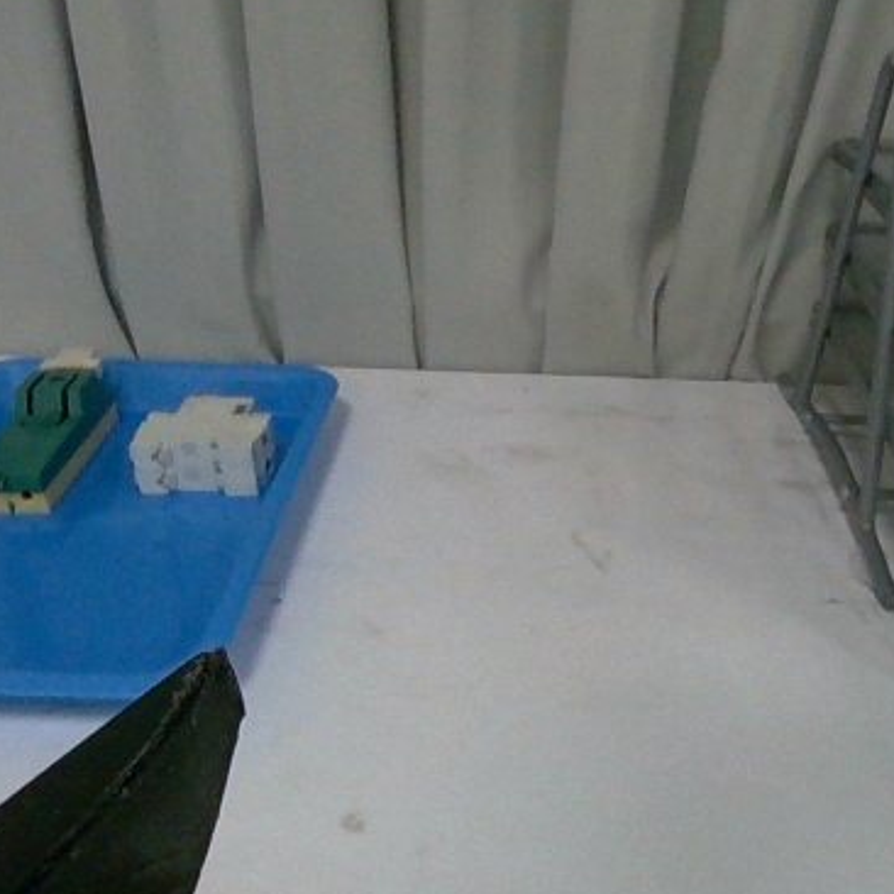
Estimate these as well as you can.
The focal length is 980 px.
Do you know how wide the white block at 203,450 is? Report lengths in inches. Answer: 3.3 inches
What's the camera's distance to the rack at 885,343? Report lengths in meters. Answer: It's roughly 0.527 meters from the lens.
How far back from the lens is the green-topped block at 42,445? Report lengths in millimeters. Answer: About 585 millimeters from the camera.
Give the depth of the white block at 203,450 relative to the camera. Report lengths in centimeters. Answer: 58.3 centimeters.
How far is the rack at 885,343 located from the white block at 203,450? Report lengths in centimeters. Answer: Somewhere around 39.6 centimeters.
